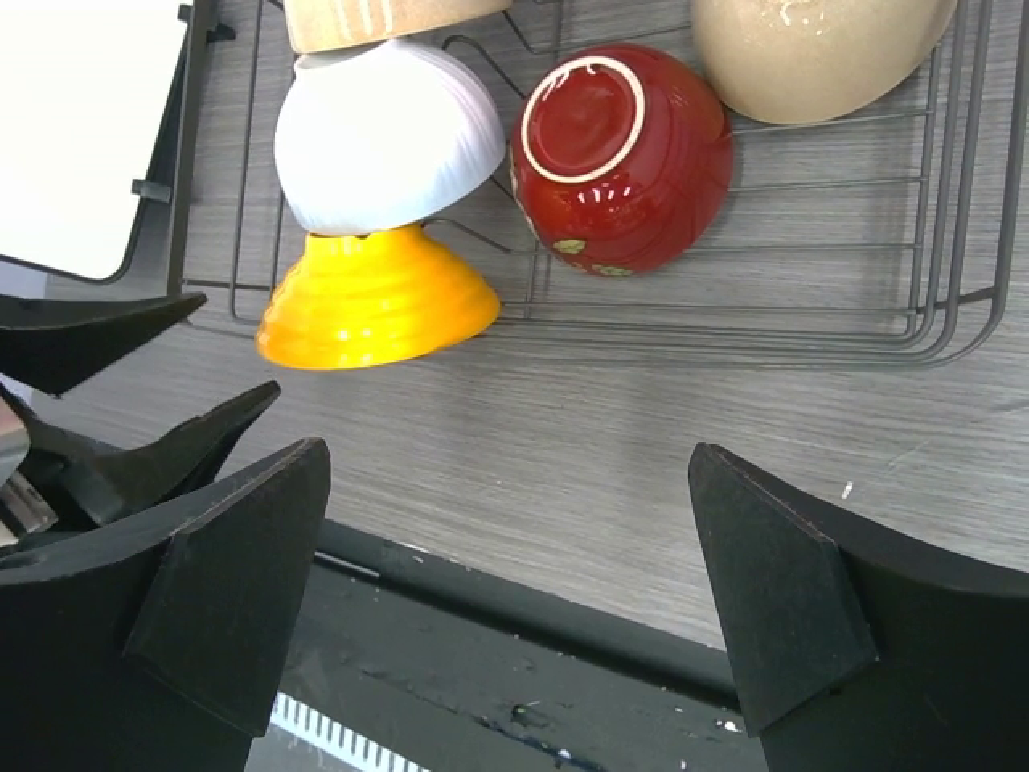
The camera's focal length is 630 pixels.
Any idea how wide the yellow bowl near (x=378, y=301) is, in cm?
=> 6.0 cm
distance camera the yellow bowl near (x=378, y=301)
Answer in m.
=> 0.287 m
